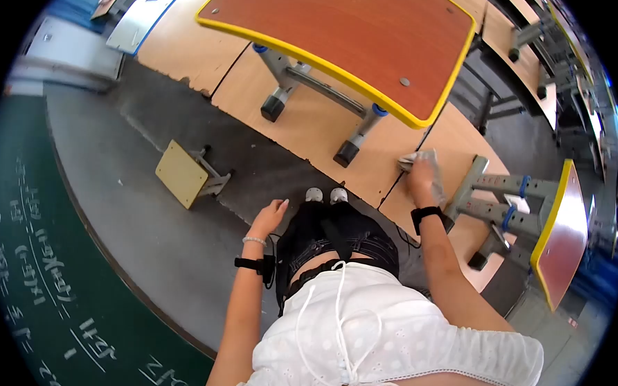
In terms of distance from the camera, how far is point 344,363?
0.514ft

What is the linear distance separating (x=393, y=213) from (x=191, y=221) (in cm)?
92.8

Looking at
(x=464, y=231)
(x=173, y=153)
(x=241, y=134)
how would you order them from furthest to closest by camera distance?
(x=241, y=134) > (x=173, y=153) > (x=464, y=231)

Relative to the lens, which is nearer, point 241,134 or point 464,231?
point 464,231

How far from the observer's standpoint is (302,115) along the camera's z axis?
610mm

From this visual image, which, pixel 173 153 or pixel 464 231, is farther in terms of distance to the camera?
pixel 173 153

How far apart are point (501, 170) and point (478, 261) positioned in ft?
1.125

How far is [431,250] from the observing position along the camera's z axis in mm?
367

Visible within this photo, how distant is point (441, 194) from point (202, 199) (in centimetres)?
123.8

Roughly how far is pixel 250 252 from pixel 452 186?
62.5 centimetres

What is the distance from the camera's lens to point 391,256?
436mm

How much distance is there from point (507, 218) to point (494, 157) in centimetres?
35.7

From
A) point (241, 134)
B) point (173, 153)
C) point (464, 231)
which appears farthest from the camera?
point (241, 134)

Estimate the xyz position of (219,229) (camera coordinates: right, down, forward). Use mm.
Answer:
(-486, 196, 1077)

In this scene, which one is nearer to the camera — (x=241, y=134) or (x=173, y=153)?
(x=173, y=153)

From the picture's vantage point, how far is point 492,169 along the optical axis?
0.534m

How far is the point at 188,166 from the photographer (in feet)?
3.231

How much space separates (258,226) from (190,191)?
71.6cm

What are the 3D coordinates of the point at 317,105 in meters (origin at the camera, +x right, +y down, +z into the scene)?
(0.027, -0.263, 0.602)

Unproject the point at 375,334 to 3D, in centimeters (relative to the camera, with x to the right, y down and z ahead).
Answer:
(7.0, 14.7, 17.9)

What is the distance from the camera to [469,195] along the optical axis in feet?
1.709

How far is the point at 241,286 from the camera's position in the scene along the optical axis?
1.290 feet

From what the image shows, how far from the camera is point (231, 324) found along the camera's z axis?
0.327m
